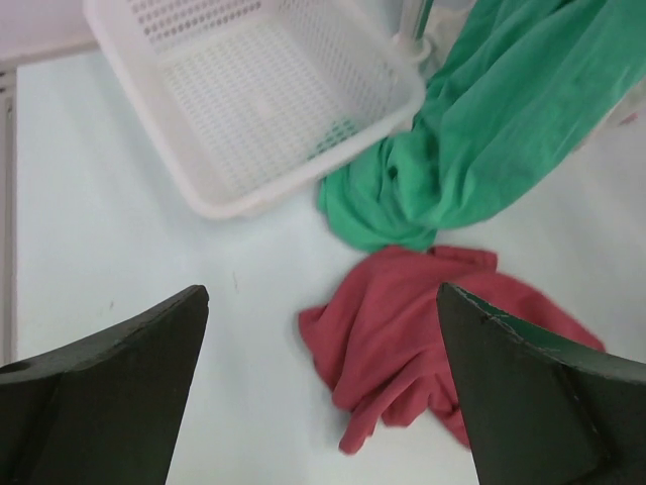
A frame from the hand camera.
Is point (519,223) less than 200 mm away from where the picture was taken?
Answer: nope
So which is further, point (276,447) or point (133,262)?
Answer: point (133,262)
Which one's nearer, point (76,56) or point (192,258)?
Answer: point (192,258)
